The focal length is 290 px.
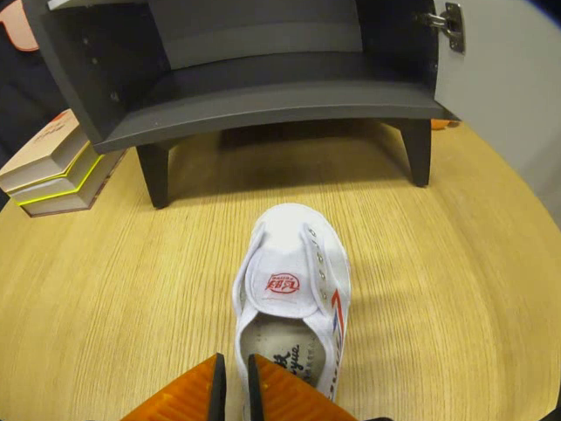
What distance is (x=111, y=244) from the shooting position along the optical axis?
28.4 cm

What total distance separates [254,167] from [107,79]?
0.22 m

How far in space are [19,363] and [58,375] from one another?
0.221ft

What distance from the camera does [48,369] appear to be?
158mm

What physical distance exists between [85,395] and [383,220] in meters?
0.34

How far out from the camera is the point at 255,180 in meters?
0.35

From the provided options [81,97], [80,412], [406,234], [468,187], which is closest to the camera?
[80,412]

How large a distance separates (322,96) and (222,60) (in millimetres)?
252

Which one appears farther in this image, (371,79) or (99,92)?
(371,79)

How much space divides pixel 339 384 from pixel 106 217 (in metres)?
0.34

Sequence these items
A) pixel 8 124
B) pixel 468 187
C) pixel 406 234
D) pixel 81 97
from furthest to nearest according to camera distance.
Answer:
pixel 8 124
pixel 468 187
pixel 406 234
pixel 81 97

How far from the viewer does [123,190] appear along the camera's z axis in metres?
0.37

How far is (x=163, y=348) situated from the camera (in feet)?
0.61

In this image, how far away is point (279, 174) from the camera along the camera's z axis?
356 mm

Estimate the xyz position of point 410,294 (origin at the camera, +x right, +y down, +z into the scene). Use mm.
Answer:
(111, 76, 212)

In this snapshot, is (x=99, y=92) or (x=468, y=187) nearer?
(x=99, y=92)

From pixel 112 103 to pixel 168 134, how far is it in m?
0.09

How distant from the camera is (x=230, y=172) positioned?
36.9 centimetres

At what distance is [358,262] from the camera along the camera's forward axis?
24.4cm

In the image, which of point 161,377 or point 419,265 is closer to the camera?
point 161,377

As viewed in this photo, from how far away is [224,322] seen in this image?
205mm

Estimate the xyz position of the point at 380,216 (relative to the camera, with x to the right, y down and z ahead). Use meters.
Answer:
(0.105, 0.004, 0.287)

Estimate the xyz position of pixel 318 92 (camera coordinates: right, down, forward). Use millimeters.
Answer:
(39, -127, 246)
